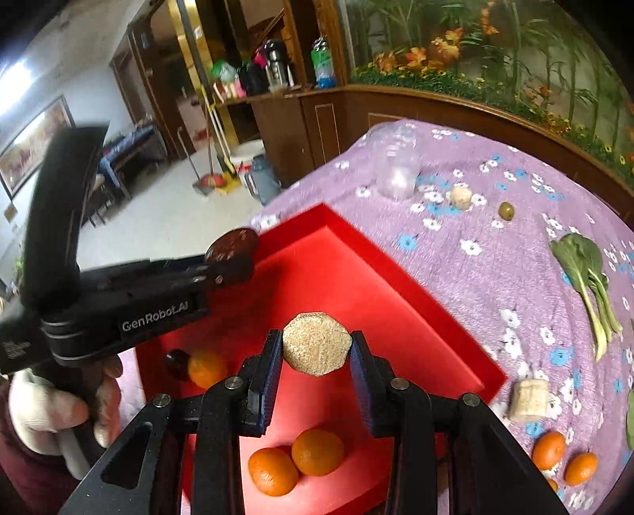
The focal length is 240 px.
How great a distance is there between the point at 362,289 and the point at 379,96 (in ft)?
3.967

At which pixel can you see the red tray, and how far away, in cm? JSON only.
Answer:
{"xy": [432, 313], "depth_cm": 17.2}

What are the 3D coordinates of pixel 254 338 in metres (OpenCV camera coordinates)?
(-0.050, 0.056, 0.200)

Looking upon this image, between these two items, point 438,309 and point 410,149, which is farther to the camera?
point 410,149

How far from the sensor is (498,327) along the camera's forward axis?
0.168m

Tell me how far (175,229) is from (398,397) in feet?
6.853

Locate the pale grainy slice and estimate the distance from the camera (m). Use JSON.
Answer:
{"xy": [316, 349], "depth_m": 0.113}

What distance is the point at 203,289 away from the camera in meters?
0.101

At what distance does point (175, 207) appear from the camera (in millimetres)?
1982

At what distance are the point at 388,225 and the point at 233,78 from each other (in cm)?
170.1

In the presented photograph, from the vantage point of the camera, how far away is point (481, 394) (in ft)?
0.447

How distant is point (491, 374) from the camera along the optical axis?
0.426 feet

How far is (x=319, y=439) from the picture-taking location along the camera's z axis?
0.408 ft

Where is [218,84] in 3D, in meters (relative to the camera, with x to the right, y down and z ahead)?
(-0.703, -1.393, 1.290)

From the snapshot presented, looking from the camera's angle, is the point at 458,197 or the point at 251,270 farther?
the point at 458,197

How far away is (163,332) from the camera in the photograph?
0.085 metres

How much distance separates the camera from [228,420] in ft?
0.186

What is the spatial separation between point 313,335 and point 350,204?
22.7cm

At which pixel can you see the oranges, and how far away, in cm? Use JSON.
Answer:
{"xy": [298, 460], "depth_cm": 11.8}

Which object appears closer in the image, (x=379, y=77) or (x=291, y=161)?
(x=379, y=77)
